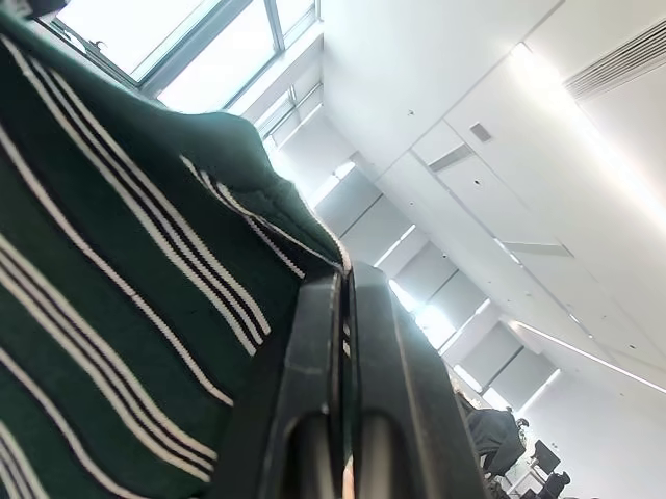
Between the point at column 142, row 281 and the point at column 138, row 332, what's the distance (mm)?
=> around 20 mm
Distance of the point at column 48, row 133 from the lens (mm)?
=> around 102 mm
distance camera the point at column 142, row 281
Give it in mm.
=> around 113 mm
